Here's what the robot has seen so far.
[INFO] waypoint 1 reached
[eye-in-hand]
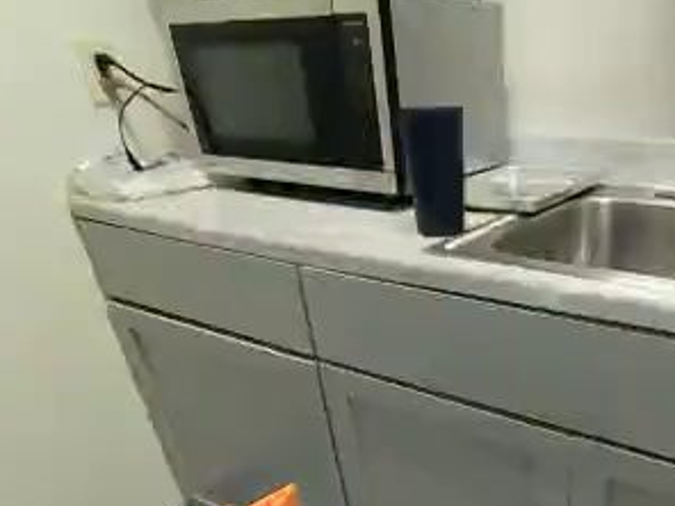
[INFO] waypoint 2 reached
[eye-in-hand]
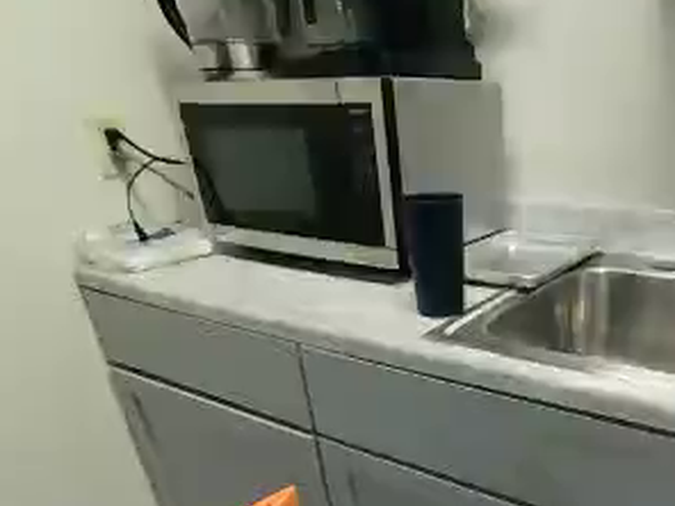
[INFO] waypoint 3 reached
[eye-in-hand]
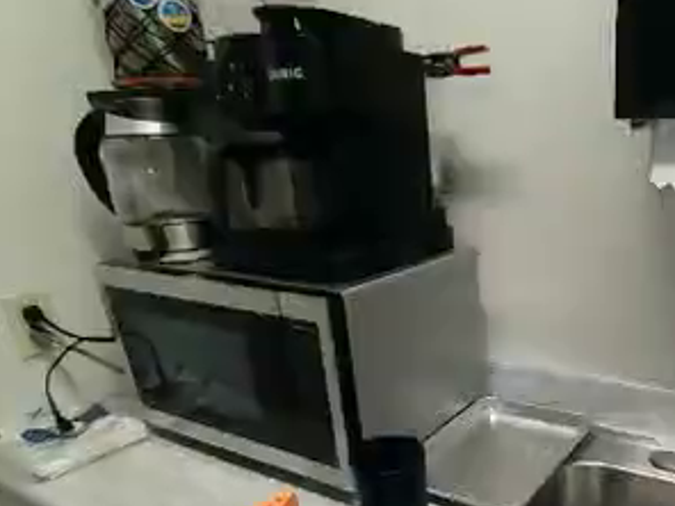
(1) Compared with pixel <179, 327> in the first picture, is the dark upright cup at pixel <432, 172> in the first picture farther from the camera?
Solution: Nope.
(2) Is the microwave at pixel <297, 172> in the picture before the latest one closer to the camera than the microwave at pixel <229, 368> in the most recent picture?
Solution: Nope.
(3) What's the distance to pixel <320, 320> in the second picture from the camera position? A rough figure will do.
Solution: 80 centimetres.
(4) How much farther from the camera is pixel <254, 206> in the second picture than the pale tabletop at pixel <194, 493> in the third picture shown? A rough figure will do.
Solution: 26 centimetres.
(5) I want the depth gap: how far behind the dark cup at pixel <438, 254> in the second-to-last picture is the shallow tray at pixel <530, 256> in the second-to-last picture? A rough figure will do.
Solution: 26 centimetres.
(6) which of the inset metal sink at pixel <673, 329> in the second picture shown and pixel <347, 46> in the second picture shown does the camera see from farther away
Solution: Pixel <347, 46> in the second picture shown.
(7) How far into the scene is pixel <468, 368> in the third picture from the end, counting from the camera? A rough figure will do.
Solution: 66 centimetres.
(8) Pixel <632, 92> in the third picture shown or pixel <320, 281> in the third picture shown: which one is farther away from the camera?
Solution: Pixel <320, 281> in the third picture shown.
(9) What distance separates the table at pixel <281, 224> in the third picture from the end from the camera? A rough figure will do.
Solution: 91 centimetres.
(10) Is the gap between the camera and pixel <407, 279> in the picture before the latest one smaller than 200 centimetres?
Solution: Yep.
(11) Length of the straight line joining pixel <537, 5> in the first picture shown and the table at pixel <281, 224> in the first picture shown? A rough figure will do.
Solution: 64 centimetres.
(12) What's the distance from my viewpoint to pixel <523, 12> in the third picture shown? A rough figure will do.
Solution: 85 centimetres.
